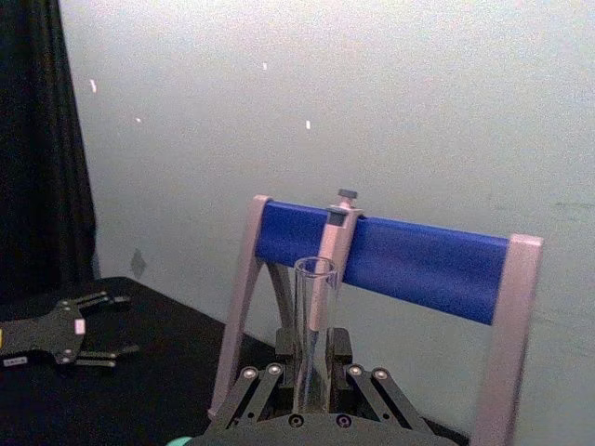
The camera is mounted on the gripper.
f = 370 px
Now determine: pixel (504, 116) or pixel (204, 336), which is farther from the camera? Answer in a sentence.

Pixel (204, 336) is further away.

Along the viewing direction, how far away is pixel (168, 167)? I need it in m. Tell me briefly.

0.732 m.

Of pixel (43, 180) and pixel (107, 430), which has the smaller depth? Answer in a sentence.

Pixel (107, 430) sits closer.

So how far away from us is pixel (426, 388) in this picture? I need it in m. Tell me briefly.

Around 0.465 m.

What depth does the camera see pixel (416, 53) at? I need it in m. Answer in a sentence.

The depth is 0.407 m.

